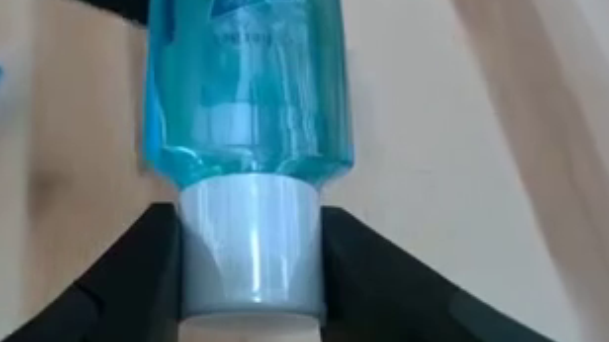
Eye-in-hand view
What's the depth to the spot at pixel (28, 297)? 8.5 inches
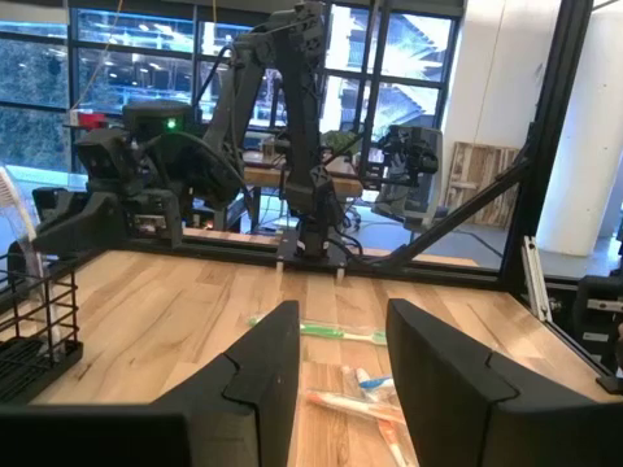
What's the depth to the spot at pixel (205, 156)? 19.8 inches
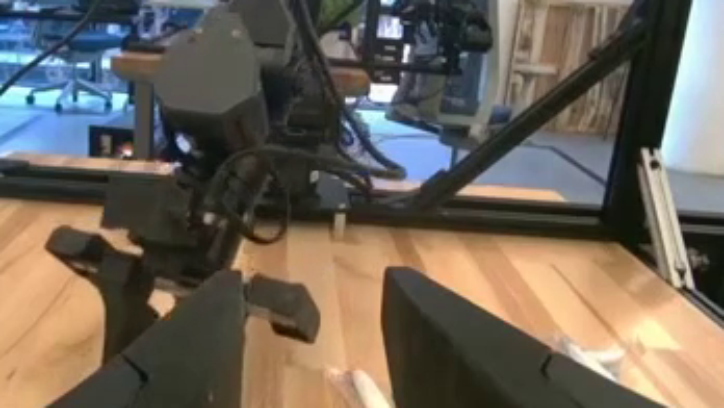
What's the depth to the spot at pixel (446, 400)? 3.3 inches
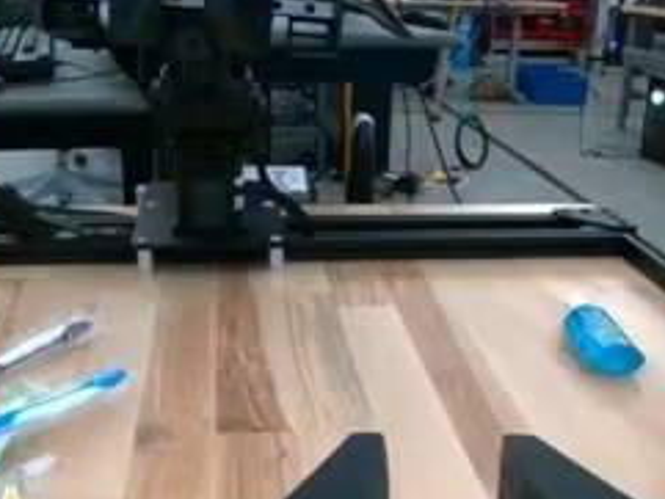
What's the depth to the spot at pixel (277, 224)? 30.2 inches
